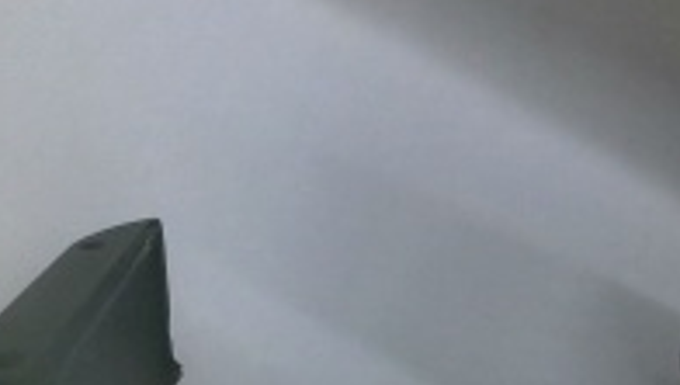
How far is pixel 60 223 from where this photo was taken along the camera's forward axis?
0.147 meters

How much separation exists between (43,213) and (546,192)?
95mm

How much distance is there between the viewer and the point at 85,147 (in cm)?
15.1

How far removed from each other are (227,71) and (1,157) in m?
0.050

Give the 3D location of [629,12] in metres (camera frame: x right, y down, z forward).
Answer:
(0.051, -0.032, 0.132)

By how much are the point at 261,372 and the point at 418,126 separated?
5.1cm

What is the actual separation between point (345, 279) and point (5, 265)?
67 mm

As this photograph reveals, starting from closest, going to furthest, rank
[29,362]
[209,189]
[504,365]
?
[29,362] → [504,365] → [209,189]

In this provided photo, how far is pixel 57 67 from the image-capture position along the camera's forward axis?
0.158 metres

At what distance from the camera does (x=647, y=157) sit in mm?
124

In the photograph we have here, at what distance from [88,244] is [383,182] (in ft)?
0.189

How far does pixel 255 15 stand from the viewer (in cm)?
15.0

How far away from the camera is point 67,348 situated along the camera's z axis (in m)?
0.070

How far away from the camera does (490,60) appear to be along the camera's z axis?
5.33 inches

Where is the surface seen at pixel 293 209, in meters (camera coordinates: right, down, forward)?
(-0.008, 0.003, 0.136)

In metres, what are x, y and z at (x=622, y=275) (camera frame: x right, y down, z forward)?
(0.046, 0.013, 0.120)

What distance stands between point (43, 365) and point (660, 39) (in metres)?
0.111

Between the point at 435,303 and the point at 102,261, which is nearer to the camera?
the point at 102,261

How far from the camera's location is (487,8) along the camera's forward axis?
13.8 cm

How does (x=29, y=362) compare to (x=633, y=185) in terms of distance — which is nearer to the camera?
(x=29, y=362)

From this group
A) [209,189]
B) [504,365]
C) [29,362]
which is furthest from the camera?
[209,189]

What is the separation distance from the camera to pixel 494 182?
129 millimetres
